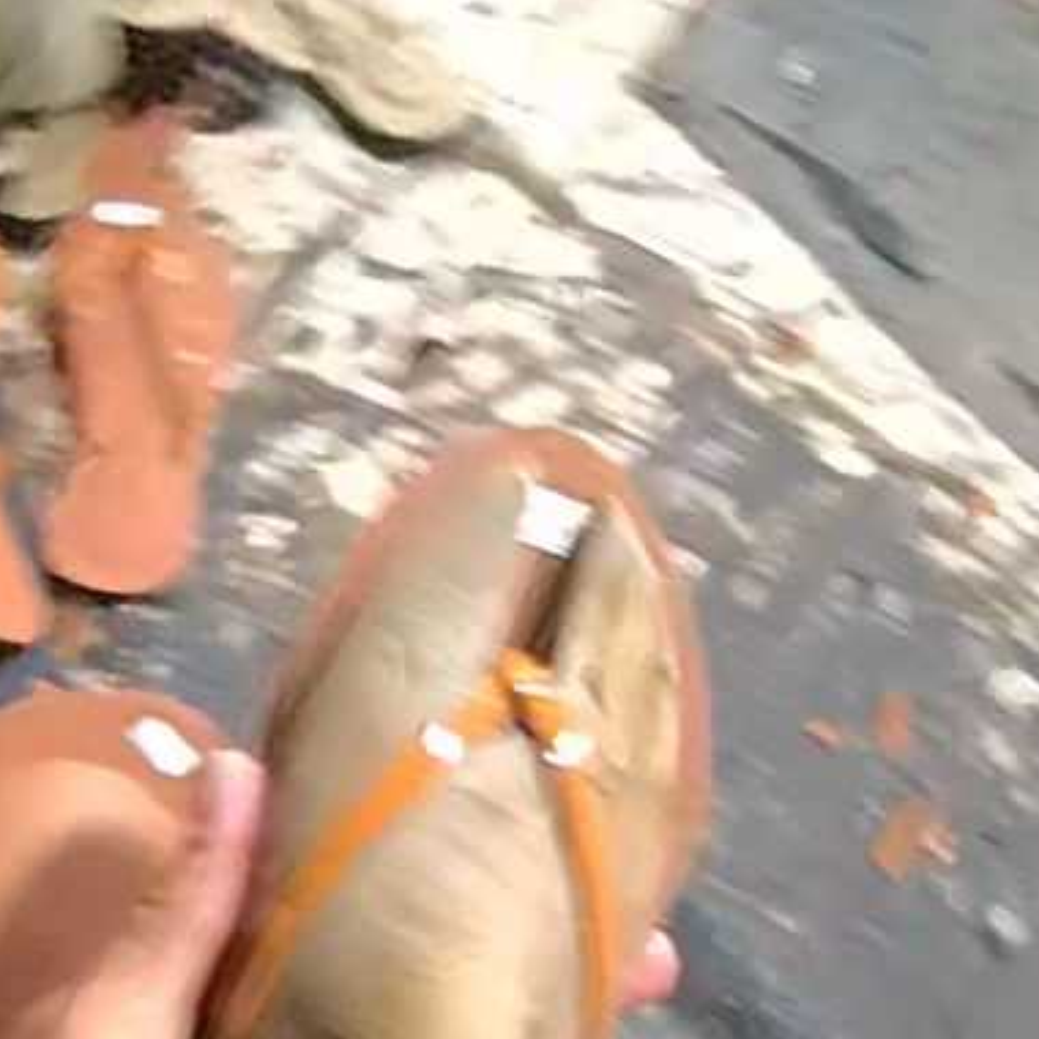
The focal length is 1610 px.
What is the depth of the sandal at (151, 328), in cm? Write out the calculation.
Opposite edges: (148, 112), (138, 602)
True span ~ 24.4 cm
Apparent span = sqrt((148 - 138)**2 + (602 - 112)**2) = 490 px
Depth = focal length * true span / apparent span = 1610 * 24.4 / 490 = 80.2 cm
